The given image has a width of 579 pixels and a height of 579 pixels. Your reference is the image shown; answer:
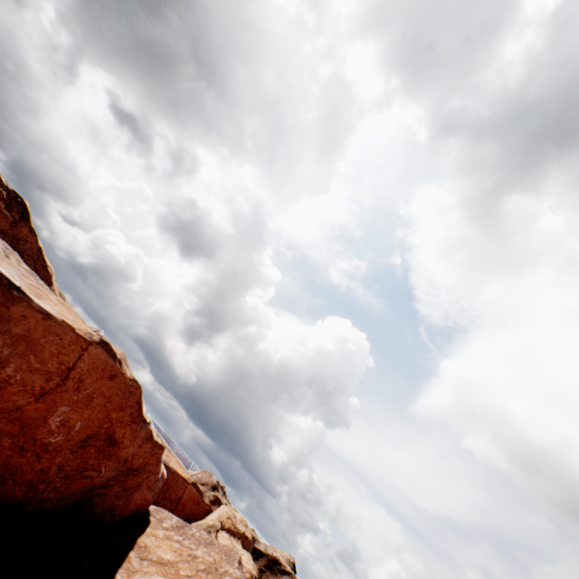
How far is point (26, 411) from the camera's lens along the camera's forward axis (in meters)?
12.6

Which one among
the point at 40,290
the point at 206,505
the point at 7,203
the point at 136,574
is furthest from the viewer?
the point at 7,203

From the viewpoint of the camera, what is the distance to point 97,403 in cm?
1506

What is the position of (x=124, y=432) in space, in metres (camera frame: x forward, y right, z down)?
(17.73, -10.11, 8.78)

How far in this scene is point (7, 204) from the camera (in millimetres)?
45625

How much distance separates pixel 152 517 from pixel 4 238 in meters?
45.6

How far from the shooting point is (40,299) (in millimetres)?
13312

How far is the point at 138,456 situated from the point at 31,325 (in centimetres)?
1413

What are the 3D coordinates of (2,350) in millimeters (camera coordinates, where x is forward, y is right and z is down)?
(11031, -10945, 2327)

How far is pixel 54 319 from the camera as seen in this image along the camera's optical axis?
39.5 feet

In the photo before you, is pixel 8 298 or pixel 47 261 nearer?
pixel 8 298

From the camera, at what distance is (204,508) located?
37.6 metres

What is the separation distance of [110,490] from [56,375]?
14024 mm

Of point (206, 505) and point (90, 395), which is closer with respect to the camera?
point (90, 395)

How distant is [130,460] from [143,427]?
130 inches

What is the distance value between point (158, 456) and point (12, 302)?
1794 cm

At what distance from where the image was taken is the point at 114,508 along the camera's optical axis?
22.0m

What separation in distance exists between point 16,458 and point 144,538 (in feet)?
45.2

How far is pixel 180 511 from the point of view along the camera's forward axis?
35.5m

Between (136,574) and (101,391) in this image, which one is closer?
(101,391)

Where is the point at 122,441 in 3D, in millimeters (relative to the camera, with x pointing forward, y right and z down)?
(17984, -10369, 9414)

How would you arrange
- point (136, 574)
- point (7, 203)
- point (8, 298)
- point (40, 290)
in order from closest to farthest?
point (8, 298) < point (40, 290) < point (136, 574) < point (7, 203)

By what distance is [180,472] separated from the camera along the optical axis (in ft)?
120
